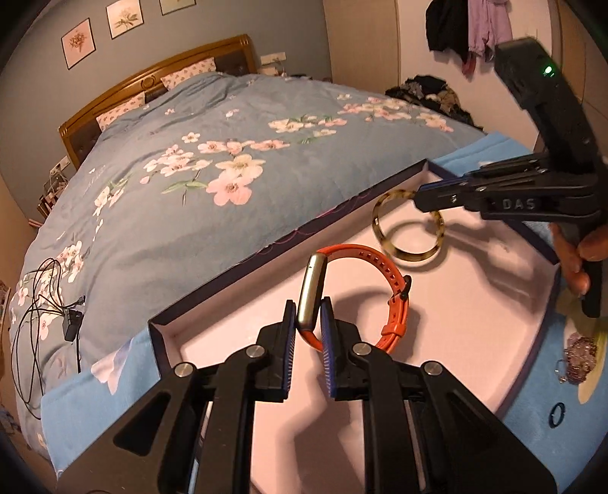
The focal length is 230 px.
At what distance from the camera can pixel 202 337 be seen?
0.496 ft

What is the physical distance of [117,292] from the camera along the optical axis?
25.3 centimetres

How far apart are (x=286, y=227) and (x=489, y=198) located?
0.272 meters

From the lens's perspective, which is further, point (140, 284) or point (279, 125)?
point (279, 125)

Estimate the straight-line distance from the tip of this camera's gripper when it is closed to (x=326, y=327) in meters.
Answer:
0.039

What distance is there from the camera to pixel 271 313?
6.31 inches

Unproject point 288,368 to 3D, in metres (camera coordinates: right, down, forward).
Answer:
(-0.006, 0.042, 0.072)

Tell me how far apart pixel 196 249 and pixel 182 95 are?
4.974 feet

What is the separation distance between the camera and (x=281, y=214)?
34.1 cm

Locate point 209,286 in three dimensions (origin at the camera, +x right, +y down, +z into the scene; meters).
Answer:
(-0.067, 0.028, 0.150)

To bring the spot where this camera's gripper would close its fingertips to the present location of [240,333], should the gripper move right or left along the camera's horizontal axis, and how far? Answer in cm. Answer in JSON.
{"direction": "left", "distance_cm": 4.6}

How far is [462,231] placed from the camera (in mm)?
188

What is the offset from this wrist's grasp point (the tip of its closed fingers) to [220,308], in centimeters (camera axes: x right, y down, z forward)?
(-6.3, 1.2, 2.9)

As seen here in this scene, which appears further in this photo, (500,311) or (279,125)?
(279,125)

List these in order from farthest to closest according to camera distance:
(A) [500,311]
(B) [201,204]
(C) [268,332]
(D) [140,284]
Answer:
(B) [201,204], (D) [140,284], (A) [500,311], (C) [268,332]

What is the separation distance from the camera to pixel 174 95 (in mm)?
1182

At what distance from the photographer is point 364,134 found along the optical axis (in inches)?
20.27

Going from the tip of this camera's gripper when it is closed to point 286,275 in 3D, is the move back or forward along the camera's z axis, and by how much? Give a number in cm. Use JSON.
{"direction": "forward", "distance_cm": 4.6}

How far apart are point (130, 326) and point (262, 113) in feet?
2.640

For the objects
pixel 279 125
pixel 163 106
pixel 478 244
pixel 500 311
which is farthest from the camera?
pixel 163 106

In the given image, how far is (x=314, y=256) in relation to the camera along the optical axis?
12.1 centimetres

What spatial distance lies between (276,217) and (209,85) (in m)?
1.494

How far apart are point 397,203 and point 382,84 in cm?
204.6

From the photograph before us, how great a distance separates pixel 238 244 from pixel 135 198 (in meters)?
0.261

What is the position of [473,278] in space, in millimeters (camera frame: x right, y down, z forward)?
(137, 27, 156)

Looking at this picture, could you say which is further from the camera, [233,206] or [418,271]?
[233,206]

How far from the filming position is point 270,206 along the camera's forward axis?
342mm
